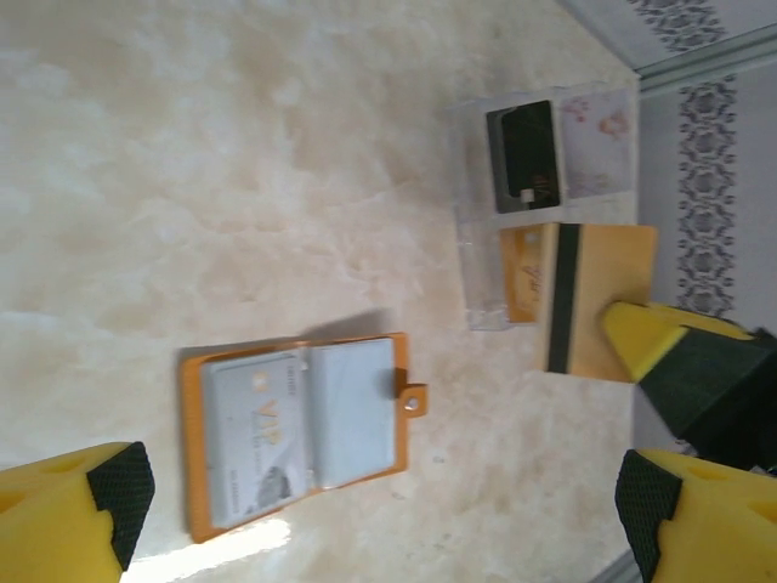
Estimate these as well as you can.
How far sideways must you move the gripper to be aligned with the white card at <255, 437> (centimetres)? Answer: For the white card at <255, 437>: 7.6 cm to the left.
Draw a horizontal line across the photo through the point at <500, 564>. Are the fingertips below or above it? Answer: The fingertips appear above the point at <500, 564> in the photo.
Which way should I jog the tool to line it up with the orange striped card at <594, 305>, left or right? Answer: Confirmed: right.
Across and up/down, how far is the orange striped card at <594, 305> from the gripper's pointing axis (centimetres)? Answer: To line the gripper up with the orange striped card at <594, 305> in its own frame, it should move 11.3 cm to the right and 4.6 cm down.
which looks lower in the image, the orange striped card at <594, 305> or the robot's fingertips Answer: In the image, the robot's fingertips appear lower than the orange striped card at <594, 305>.
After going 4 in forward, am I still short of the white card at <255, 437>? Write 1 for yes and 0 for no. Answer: 1
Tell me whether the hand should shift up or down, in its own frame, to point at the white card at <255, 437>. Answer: For pointing at the white card at <255, 437>, the required vertical shift in the end effector's frame is down.
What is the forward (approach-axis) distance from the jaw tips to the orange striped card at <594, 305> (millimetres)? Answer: It's 160 mm.
